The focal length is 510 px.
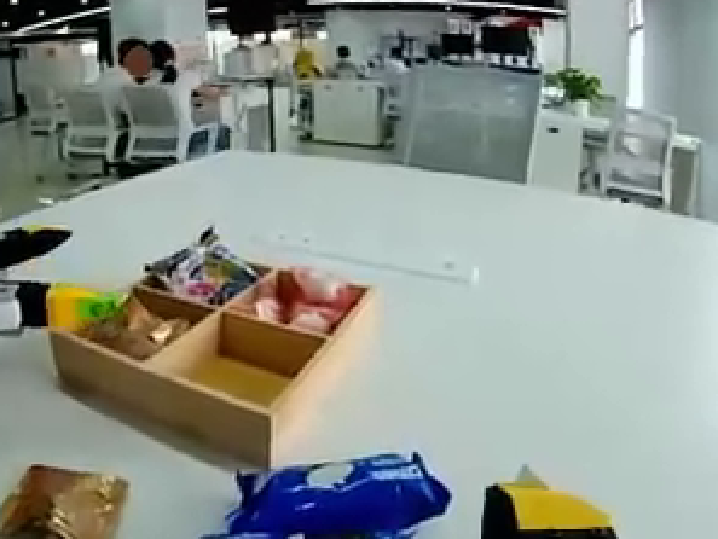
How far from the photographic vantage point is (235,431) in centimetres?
30.5

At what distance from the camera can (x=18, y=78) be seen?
170.96 inches

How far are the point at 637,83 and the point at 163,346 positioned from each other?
5898 millimetres

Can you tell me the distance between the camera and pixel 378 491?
9.96 inches

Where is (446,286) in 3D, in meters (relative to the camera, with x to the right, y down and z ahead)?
(0.103, 0.020, 0.594)

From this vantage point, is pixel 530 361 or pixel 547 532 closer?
pixel 547 532

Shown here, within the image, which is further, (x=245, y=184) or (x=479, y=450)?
(x=245, y=184)

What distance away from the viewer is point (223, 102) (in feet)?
11.46

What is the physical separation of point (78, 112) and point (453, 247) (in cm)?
360.2

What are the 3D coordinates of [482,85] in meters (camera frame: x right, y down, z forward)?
(0.383, -0.519, 1.397)

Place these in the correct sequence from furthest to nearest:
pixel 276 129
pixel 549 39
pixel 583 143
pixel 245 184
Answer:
pixel 549 39 > pixel 276 129 > pixel 583 143 > pixel 245 184

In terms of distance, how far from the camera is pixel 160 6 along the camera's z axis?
188.43 inches

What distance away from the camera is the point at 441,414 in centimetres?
37.8

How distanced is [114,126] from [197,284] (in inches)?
130.50

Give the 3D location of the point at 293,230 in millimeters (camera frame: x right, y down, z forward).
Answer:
(-96, -57, 745)

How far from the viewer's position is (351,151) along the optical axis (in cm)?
549.1

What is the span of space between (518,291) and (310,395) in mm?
340

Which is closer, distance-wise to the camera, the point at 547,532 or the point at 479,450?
the point at 547,532

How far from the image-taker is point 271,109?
3.82 metres

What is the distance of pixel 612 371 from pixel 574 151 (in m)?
2.82

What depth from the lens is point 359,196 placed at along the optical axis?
3.078 feet

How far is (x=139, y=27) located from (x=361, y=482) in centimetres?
581.2

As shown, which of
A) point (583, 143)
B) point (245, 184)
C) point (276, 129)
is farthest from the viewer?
point (276, 129)
